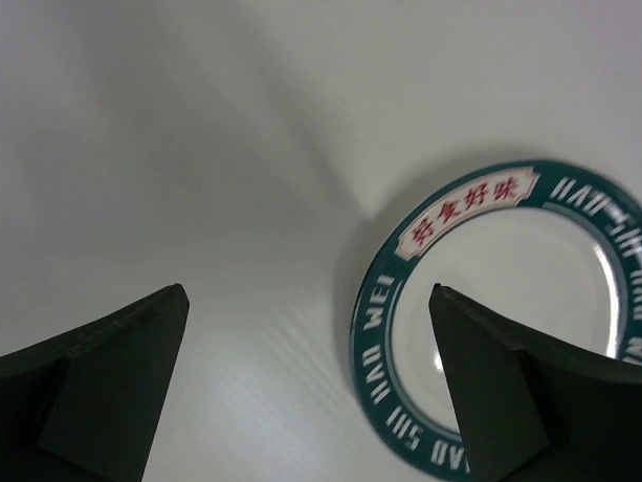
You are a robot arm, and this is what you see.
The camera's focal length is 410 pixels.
> From this vantage point, how far off is the spot at pixel [300, 58] in cm? Use a full sentence.
From where the picture was taken, the spot at pixel [300, 58] is about 18.9 cm away.
> Distance of the spot at pixel [222, 440] from the lens in cm? Use a full sentence.
The image puts the spot at pixel [222, 440] at a depth of 21.7 cm.
> Estimate the camera's range to the spot at pixel [156, 46]. Report lengths in cm. Use a full sentence.
The range from the camera to the spot at pixel [156, 46] is 18.1 cm.
> How far does the camera sit from the spot at pixel [371, 172] in cm? Tell me briefly.
The depth of the spot at pixel [371, 172] is 20.2 cm.
